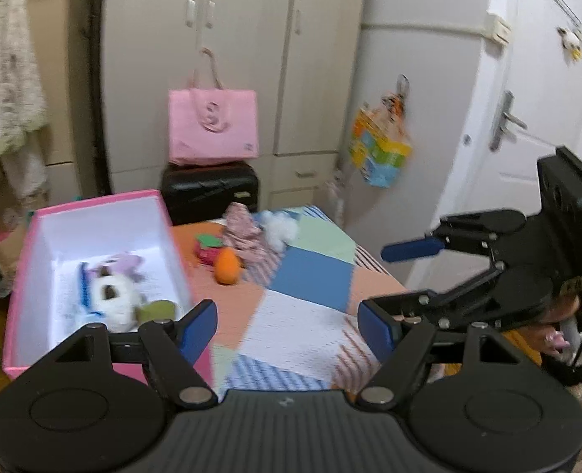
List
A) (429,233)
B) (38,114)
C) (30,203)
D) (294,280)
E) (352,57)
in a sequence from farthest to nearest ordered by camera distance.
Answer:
(352,57) → (30,203) → (38,114) → (294,280) → (429,233)

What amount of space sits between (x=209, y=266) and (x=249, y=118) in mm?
746

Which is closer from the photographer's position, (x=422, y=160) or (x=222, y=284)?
(x=222, y=284)

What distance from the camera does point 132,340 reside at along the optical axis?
0.281 ft

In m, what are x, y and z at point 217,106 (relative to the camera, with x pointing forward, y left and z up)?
(1.008, 0.258, 0.461)

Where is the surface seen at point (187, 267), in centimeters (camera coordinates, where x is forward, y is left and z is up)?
(47.3, 16.3, -4.9)

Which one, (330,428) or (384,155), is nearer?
(330,428)

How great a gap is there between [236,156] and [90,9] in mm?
936

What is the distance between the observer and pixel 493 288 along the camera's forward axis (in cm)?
16.8

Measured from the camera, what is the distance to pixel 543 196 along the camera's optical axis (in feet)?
0.606

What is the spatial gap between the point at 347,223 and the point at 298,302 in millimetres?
1139

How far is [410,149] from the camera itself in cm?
103.0

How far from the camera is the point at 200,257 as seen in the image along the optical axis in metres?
0.481

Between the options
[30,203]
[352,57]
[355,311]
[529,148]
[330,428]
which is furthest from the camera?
[352,57]

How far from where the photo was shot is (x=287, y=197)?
1.510 metres

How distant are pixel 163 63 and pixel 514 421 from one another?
3.879 ft

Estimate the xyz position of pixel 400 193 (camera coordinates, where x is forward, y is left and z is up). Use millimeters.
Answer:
(1142, -423, 167)

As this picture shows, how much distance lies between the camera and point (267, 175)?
1383 millimetres

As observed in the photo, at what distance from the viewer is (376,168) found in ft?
3.530

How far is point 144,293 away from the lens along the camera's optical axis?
1.346 ft

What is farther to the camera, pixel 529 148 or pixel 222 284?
pixel 529 148

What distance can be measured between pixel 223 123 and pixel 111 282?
840 millimetres

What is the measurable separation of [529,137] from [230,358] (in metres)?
1.273
